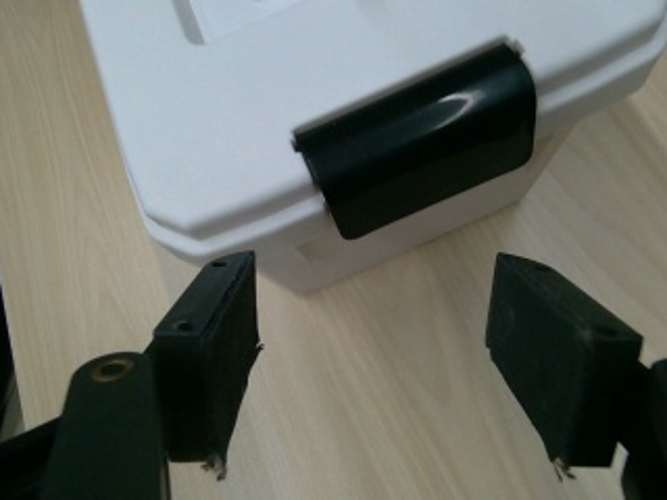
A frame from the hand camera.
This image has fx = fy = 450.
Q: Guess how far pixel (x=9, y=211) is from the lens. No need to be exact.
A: Around 32 centimetres.
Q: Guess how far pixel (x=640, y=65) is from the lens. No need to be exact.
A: Around 14 centimetres.
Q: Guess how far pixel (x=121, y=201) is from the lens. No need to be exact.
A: Around 31 centimetres.
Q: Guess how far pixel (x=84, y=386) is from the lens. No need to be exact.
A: Around 6 centimetres.
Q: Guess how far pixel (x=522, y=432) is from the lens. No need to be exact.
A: Around 23 centimetres.
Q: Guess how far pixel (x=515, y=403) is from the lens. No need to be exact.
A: Around 24 centimetres.
